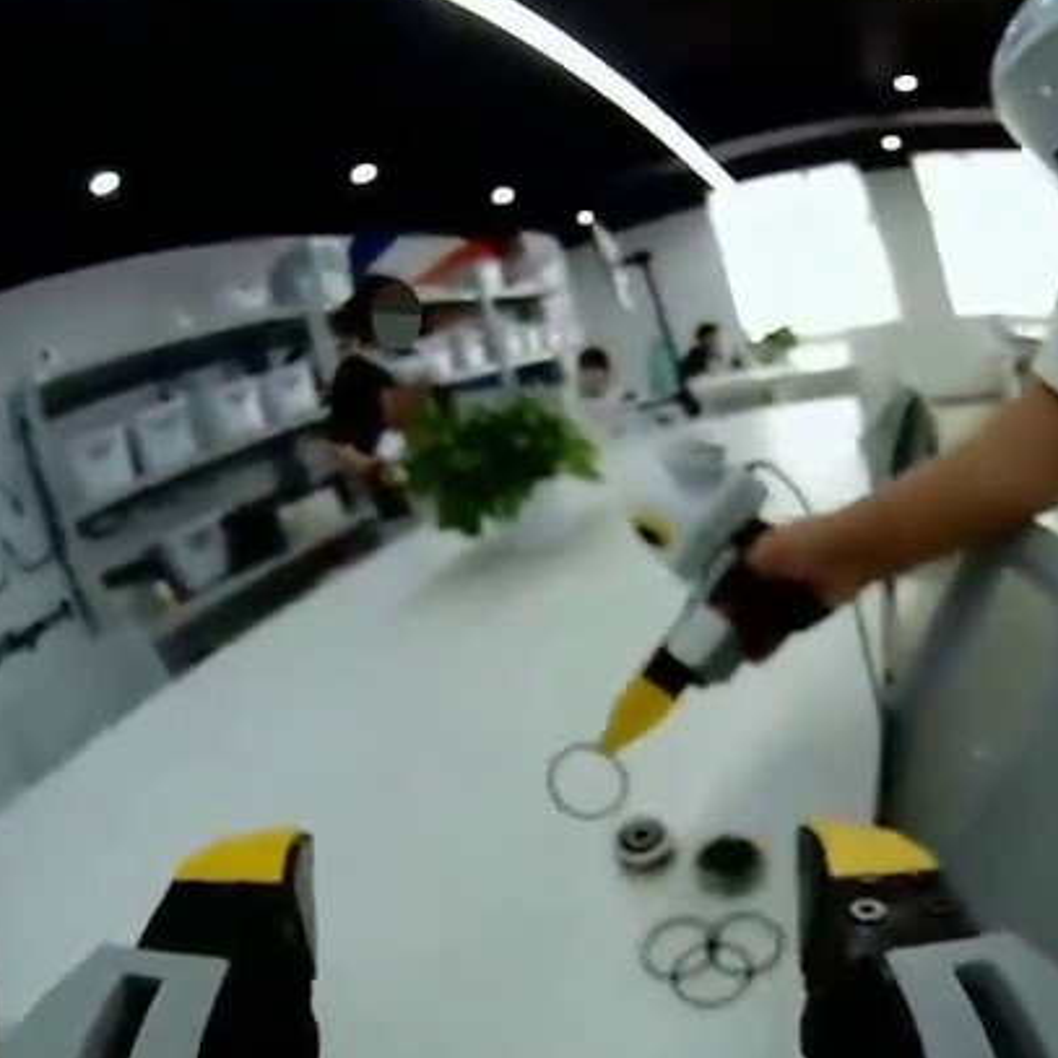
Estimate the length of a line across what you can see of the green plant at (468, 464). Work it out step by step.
Real size ≈ 30.7 cm
Endpoints: (411, 491), (567, 419)
Size in pixels = √((567 - 411)² + (491 - 419)²) = 172 px
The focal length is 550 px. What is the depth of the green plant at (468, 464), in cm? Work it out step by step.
Depth = focal length × real size / size in pixels = 550 × 30.7 / 172 = 98.2 cm
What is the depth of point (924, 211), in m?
3.14
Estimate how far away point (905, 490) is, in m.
0.29
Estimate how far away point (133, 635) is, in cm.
97.4
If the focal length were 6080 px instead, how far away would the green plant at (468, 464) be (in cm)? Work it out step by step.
Depth = focal length × real size / size in pixels = 6080 × 30.7 / 172 = 1085.2 cm
